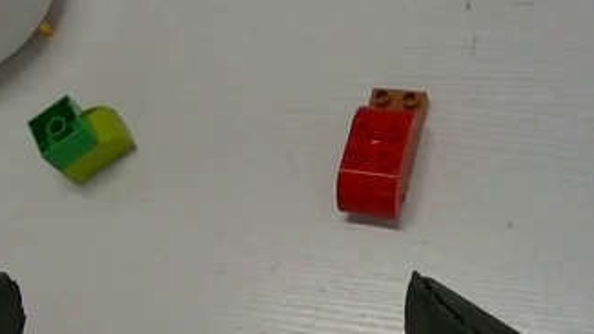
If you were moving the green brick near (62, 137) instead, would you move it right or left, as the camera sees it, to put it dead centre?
right
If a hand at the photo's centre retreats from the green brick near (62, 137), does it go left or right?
right
